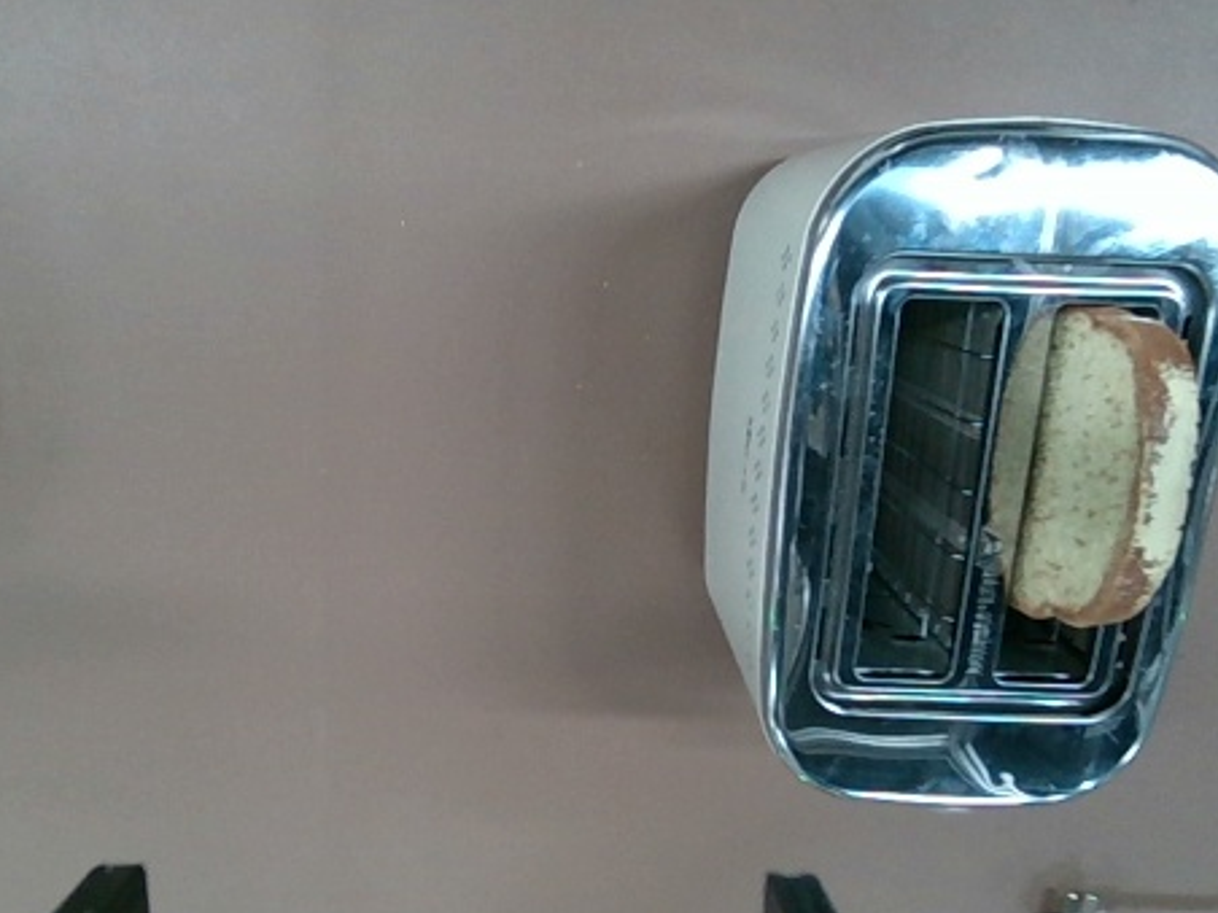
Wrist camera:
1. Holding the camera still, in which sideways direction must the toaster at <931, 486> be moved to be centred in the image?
Left.
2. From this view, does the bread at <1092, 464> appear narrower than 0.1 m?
Yes.
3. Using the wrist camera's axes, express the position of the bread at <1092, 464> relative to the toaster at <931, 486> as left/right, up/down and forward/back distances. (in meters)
Right by 0.022 m, up by 0.005 m and back by 0.080 m.
